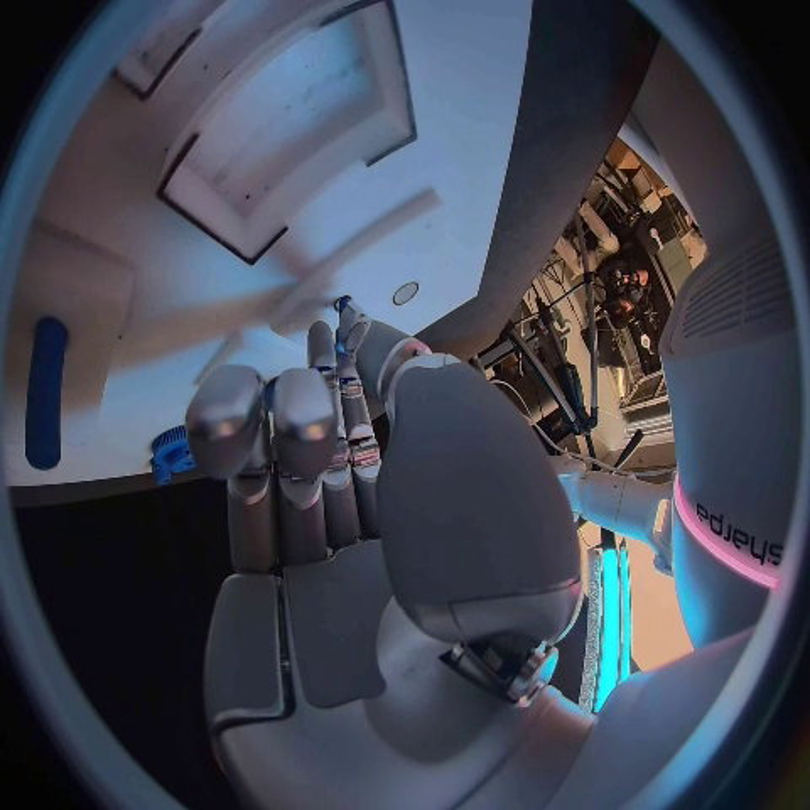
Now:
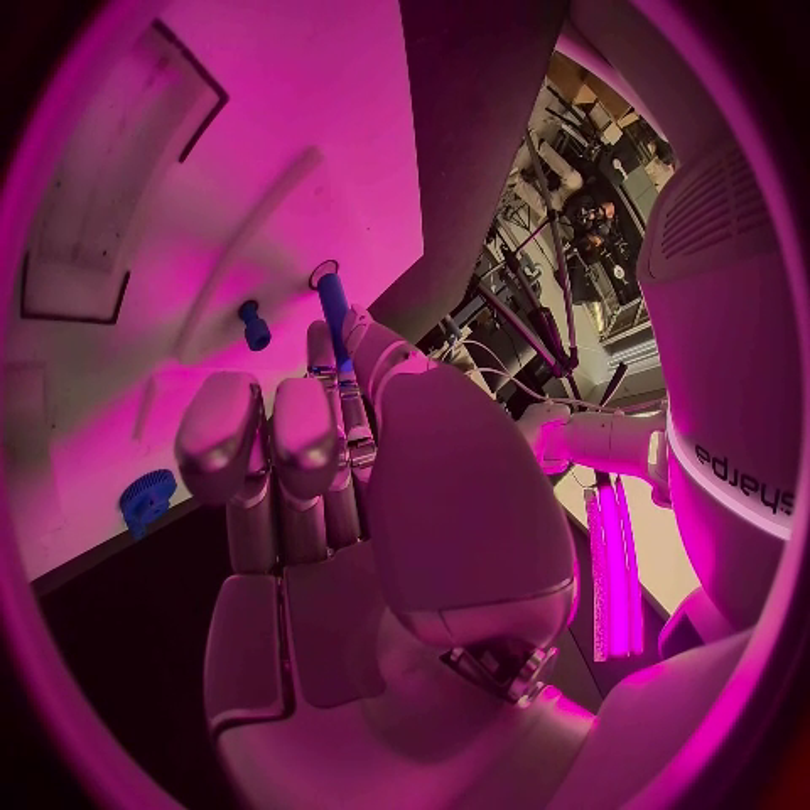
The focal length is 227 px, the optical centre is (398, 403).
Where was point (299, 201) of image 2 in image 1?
[410, 230]
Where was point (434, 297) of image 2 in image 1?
[472, 335]
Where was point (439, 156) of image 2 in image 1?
[510, 218]
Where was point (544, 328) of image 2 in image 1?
[568, 384]
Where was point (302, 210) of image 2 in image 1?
[410, 237]
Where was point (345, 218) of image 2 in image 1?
[434, 252]
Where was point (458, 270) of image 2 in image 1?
[498, 315]
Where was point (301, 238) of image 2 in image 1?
[401, 259]
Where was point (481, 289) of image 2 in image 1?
[513, 335]
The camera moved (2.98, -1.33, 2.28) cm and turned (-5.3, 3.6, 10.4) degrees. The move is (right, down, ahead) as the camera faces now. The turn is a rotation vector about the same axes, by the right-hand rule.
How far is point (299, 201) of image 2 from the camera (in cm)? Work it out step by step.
Same point in image 1: (410, 230)
Lens distortion: too large to triangulate
Estimated depth ≈ 8.1 cm
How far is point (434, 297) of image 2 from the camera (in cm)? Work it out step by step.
Same point in image 1: (472, 335)
Lens distortion: too large to triangulate
Estimated depth ≈ 38.7 cm
